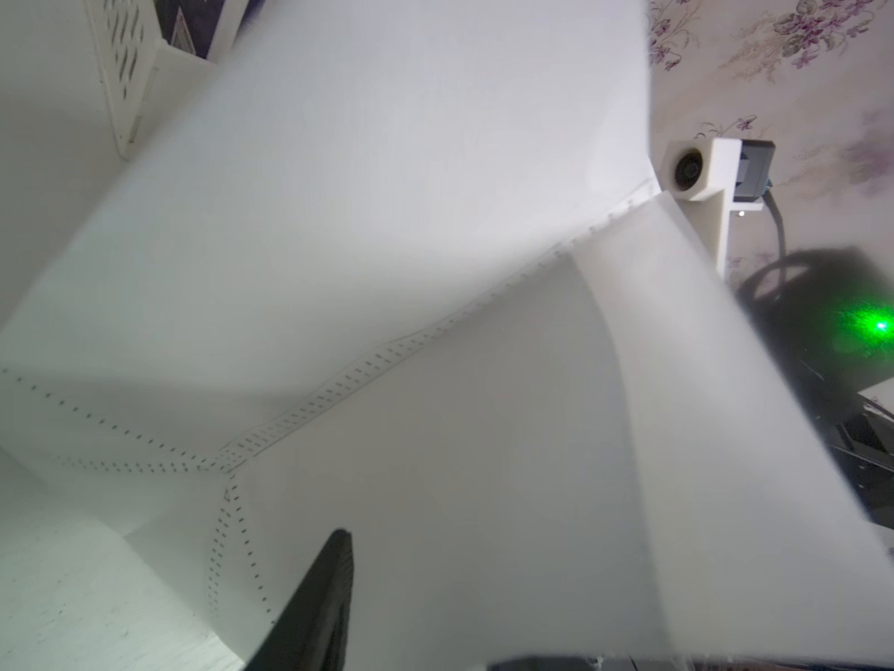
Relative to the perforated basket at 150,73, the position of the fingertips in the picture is lower.
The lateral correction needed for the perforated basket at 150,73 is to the left.
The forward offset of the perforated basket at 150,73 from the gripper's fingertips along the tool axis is 17.9 centimeters.
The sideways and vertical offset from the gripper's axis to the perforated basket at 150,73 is 14.5 centimeters to the left and 11.3 centimeters up.
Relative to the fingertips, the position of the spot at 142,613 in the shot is lower.
